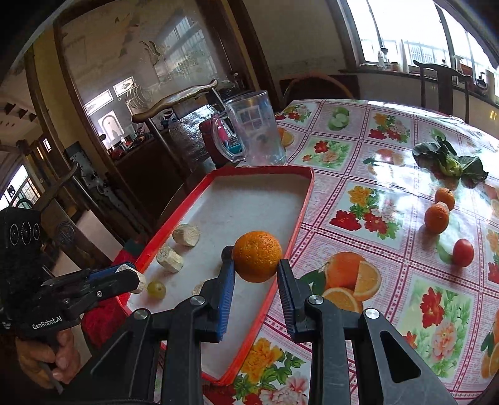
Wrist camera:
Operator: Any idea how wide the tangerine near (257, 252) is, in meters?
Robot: Around 0.030 m, I'd say.
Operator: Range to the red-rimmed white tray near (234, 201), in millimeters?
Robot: Roughly 321 mm from the viewpoint.
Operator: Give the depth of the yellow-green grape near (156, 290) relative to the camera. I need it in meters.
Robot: Approximately 0.208 m.
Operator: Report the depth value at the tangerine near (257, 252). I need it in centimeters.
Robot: Its depth is about 11.6 cm.
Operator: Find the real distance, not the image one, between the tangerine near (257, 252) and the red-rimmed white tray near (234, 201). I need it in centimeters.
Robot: Close to 21.3 cm.
